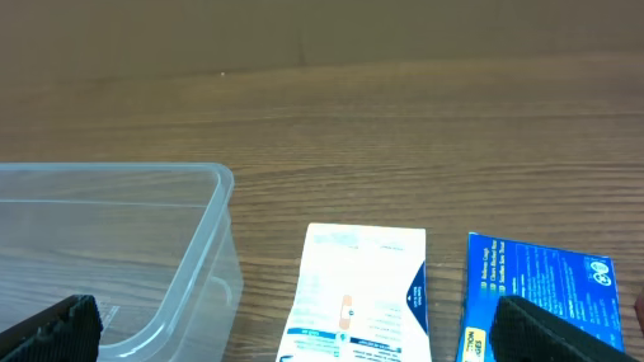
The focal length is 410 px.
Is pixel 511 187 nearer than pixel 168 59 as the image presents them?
Yes

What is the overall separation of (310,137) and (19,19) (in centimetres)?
54.4

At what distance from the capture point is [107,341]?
10.81 inches

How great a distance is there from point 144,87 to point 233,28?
0.17 metres

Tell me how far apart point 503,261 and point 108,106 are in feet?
1.79

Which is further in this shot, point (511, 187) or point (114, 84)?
point (114, 84)

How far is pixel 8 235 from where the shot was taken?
13.42 inches

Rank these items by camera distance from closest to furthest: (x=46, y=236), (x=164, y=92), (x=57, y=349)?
(x=57, y=349) < (x=46, y=236) < (x=164, y=92)

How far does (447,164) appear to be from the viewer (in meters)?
0.40

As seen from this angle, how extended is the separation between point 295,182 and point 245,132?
0.12 metres

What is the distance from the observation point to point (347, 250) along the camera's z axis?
0.872 feet

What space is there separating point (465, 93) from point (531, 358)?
0.46 meters

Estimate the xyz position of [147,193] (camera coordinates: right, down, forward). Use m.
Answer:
(-0.127, 0.009, 0.291)

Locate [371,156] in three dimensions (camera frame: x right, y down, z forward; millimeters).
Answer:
(49, -25, 417)

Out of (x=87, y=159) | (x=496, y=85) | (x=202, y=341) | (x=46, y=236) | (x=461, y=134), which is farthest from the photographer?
(x=496, y=85)

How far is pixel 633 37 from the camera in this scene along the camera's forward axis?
0.55m

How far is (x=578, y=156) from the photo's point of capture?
0.39m

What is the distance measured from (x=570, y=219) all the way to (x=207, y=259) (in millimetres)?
275

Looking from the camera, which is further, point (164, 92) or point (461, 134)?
point (164, 92)

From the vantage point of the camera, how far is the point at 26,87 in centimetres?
66.7

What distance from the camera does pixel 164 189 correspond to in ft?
0.94

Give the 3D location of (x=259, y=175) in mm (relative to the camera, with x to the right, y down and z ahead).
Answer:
(-63, -5, 409)

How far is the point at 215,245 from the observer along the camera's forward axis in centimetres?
23.2
